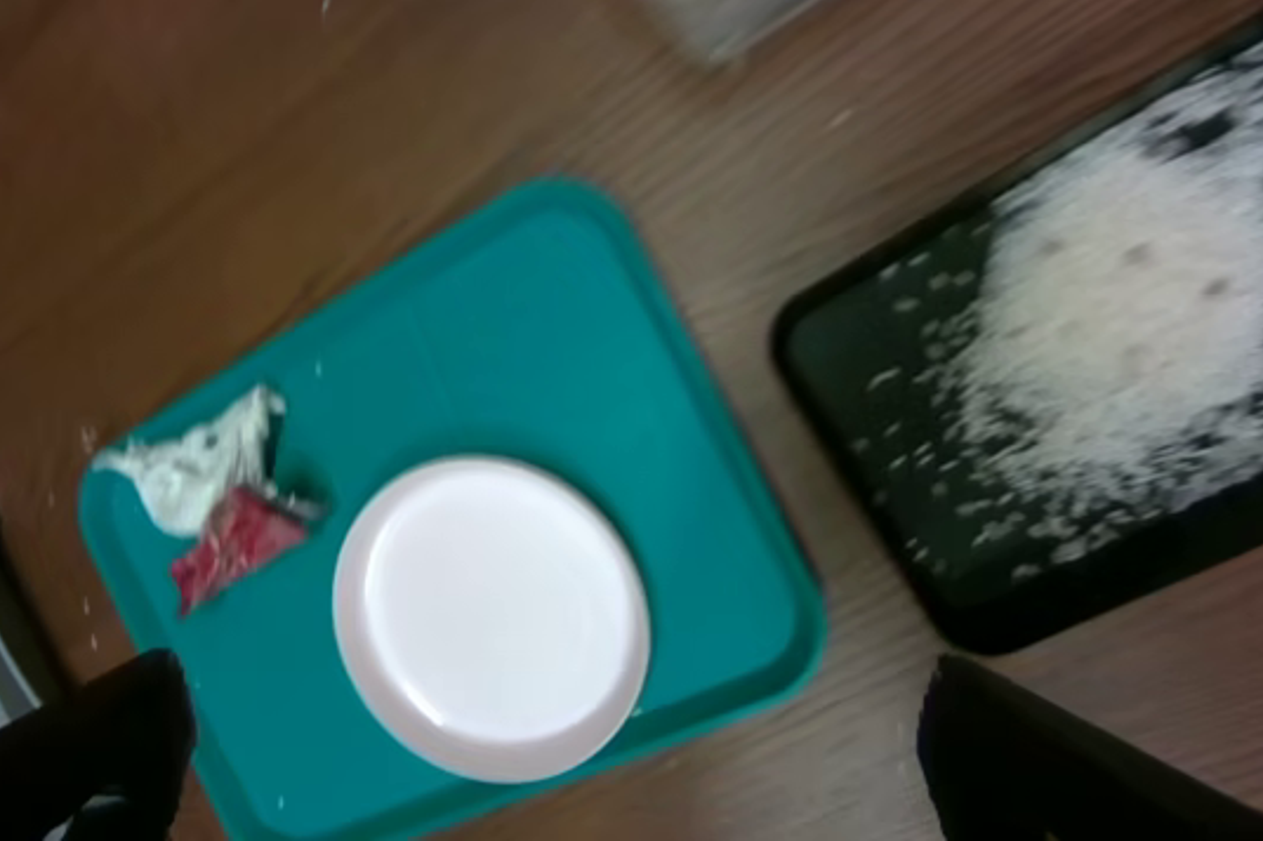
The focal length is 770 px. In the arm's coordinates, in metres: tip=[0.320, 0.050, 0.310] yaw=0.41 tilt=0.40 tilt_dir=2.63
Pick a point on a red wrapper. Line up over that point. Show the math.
Red wrapper: at (253, 531)
Going straight down, the gripper lands at: (705, 415)
Offset right in the picture: about -0.265 m
Offset up in the picture: about -0.079 m
Picture right, in the arm's axes = (cos(yaw), sin(yaw)) = (cos(0.41), sin(0.41)) = (0.917, 0.399)
Picture up, in the arm's axes = (-sin(yaw), cos(yaw)) = (-0.399, 0.917)
Move = offset right * picture right + offset up * picture up = -0.265 * (0.917, 0.399) + (-0.079) * (-0.399, 0.917) = (-0.211, -0.178) m
New position = tip + move = (0.320, 0.050) + (-0.211, -0.178) = (0.109, -0.128) m
Distance to move = sqrt((-0.211)^2 + (-0.178)^2) = 0.276 m
Lined up before moving (within 0.02 m)? 0.276 >= 0.02, so no
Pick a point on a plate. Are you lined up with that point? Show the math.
Plate: at (493, 632)
Going straight down, the gripper lands at: (705, 415)
Offset right in the picture: about -0.117 m
Offset up in the picture: about -0.132 m
Picture right, in the arm's axes = (cos(yaw), sin(yaw)) = (cos(0.41), sin(0.41)) = (0.917, 0.399)
Picture up, in the arm's axes = (-sin(yaw), cos(yaw)) = (-0.399, 0.917)
Move = offset right * picture right + offset up * picture up = -0.117 * (0.917, 0.399) + (-0.132) * (-0.399, 0.917) = (-0.055, -0.168) m
New position = tip + move = (0.320, 0.050) + (-0.055, -0.168) = (0.265, -0.118) m
Distance to move = sqrt((-0.055)^2 + (-0.168)^2) = 0.177 m
Lined up (within 0.02 m)? 0.177 >= 0.02, so no
